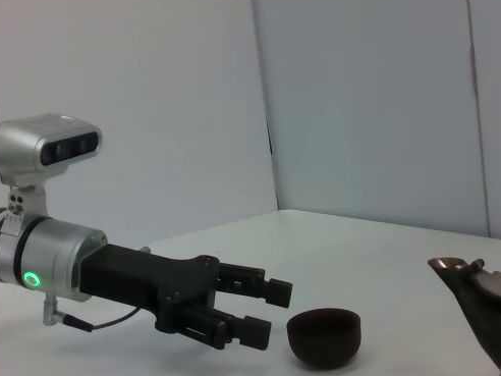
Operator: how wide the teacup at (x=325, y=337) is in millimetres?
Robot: 49
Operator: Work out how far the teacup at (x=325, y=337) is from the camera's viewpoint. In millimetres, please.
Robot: 424
